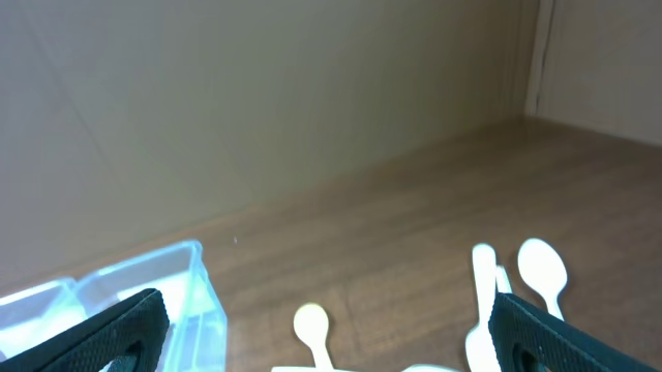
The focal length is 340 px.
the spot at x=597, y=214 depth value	15 in
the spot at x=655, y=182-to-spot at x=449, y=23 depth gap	7 in
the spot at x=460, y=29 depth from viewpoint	23 in
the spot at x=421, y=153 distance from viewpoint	25 in
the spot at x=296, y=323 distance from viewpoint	13 in
